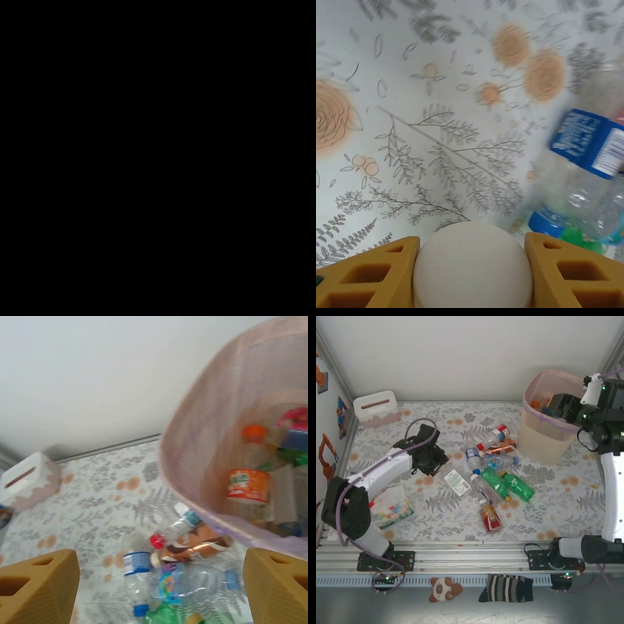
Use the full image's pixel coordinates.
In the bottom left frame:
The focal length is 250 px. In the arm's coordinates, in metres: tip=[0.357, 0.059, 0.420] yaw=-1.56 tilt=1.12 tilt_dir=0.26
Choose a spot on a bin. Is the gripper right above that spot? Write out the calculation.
Bin: at (193, 438)
Spot straight below the gripper: (277, 621)
Offset right in the image ≈ -0.025 m
Offset up in the image ≈ 0.182 m
Image right, in the arm's axes = (cos(yaw), sin(yaw)) = (cos(-1.56), sin(-1.56)) = (0.011, -1.000)
Image up, in the arm's axes = (-sin(yaw), cos(yaw)) = (1.000, 0.011)
Move = offset right · image right + offset up · image up = -0.025 · (0.011, -1.000) + 0.182 · (1.000, 0.011) = (0.182, 0.027) m
New position = tip + move = (0.357, 0.059) + (0.182, 0.027) = (0.539, 0.086) m
Distance to move = √(0.182² + 0.027²) = 0.184 m
Lined up (within 0.02 m)? 0.184 ≥ 0.02, so no
